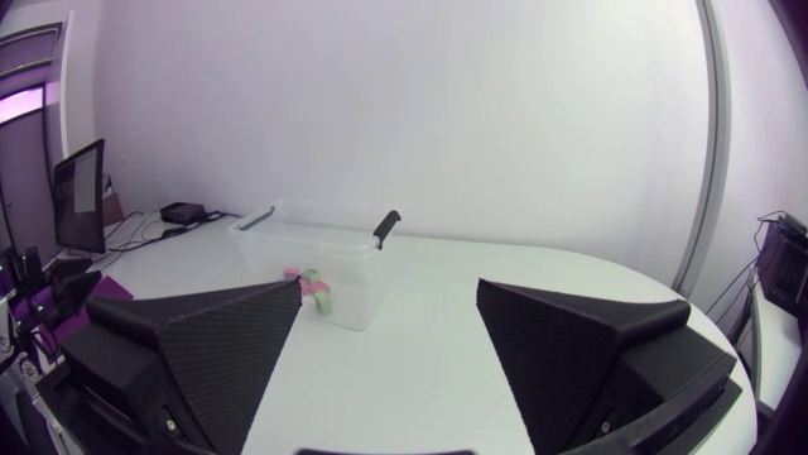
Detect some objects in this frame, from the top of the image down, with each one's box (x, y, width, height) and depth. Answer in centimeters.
1. clear plastic box: [229, 200, 171, 130]; 60.7 cm
2. small black box: [160, 202, 46, 24]; 92.2 cm
3. green block: [314, 292, 18, 23]; 46.4 cm

